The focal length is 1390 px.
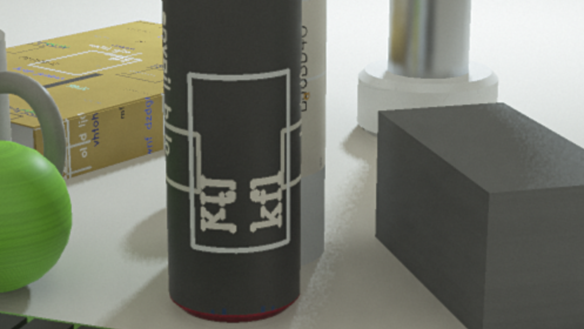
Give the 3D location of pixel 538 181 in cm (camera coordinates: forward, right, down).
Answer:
(52.1, 9.2, 0.6)

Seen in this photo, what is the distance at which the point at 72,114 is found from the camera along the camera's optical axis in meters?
0.721

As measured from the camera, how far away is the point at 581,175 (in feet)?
1.732

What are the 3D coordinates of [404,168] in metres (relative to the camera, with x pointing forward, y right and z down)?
(0.592, 0.048, 0.002)

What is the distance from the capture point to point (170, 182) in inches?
21.09

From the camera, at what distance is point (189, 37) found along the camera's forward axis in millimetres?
509

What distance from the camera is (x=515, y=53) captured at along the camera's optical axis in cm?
101.7

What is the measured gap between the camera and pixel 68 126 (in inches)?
28.13

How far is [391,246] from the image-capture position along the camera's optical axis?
0.616 m

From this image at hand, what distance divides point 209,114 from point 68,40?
409 mm

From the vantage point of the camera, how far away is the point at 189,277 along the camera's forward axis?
0.538 meters
